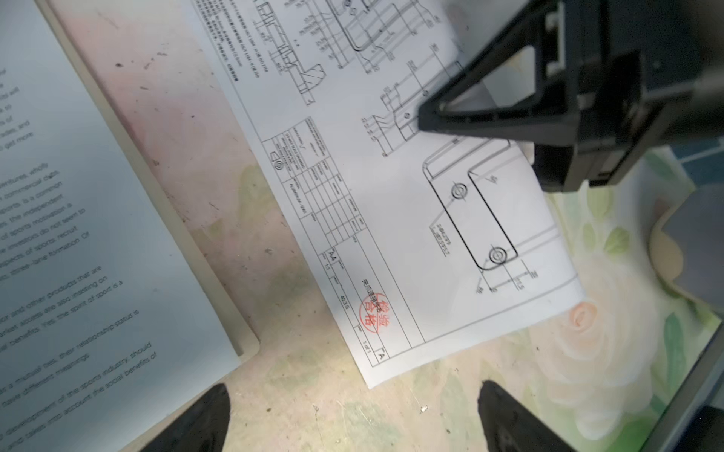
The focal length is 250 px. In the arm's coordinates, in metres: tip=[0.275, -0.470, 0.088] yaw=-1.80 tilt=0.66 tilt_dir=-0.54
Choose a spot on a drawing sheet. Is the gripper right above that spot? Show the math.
Drawing sheet: at (391, 234)
Where the gripper would land: (324, 348)
Offset right in the picture ≈ 0.042 m
Offset up in the picture ≈ 0.069 m
Picture right, in the arm's axes = (cos(yaw), sin(yaw)) = (cos(-1.80), sin(-1.80)) = (-0.227, -0.974)
Picture up, in the arm's axes = (-sin(yaw), cos(yaw)) = (0.974, -0.227)
Move = offset right × picture right + offset up × picture up = 0.042 × (-0.227, -0.974) + 0.069 × (0.974, -0.227) = (0.058, -0.057) m
Goal = tip + move = (0.275, -0.470) + (0.058, -0.057) = (0.333, -0.527) m
Distance to move = √(0.058² + (-0.057)²) = 0.081 m
Lined up (within 0.02 m)? 0.081 ≥ 0.02, so no
